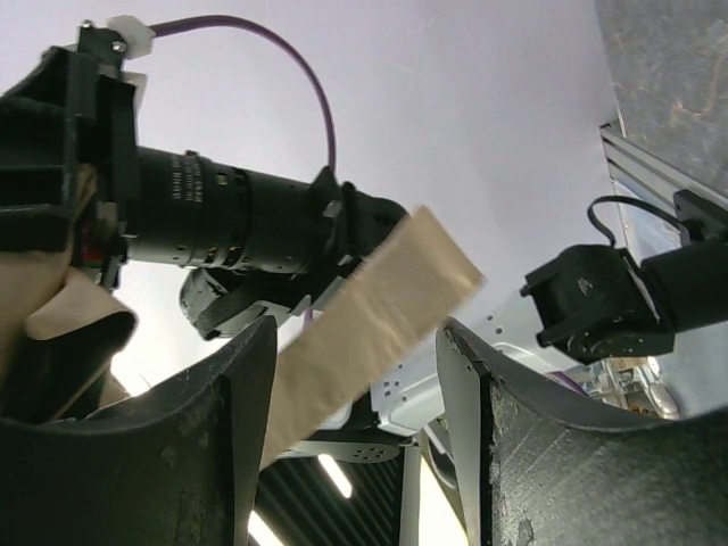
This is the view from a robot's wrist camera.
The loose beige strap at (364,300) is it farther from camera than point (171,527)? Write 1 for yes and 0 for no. 1
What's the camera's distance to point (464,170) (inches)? 24.7 inches
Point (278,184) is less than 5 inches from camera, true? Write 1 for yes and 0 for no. 0
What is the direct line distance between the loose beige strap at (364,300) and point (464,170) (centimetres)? 51.8 centimetres
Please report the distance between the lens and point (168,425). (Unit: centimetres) 6.7 centimetres
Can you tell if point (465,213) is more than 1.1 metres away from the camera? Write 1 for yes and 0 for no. 0
